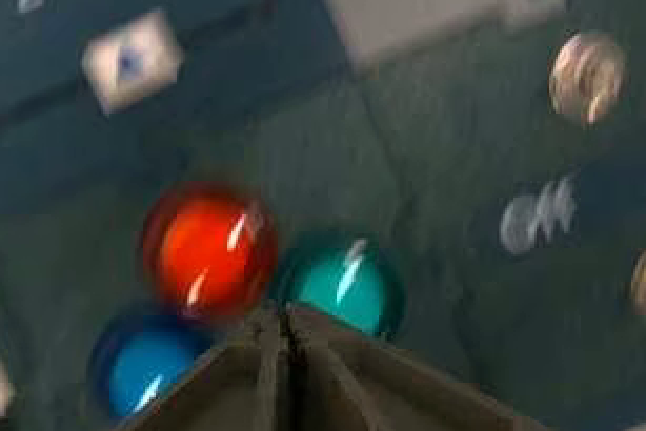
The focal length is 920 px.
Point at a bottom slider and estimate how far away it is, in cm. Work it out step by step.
Location: (131, 62)
Edges: (91, 83), (176, 41)
Apparent size = sqrt((176 - 91)^2 + (83 - 41)^2) = 95 px
Real size ≈ 2.2 cm
Distance = focal length * real size / apparent size = 920 * 2.2 / 95 = 21.3 cm
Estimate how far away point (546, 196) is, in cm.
21.8
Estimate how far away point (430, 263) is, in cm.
21.9
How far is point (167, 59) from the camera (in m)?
0.21
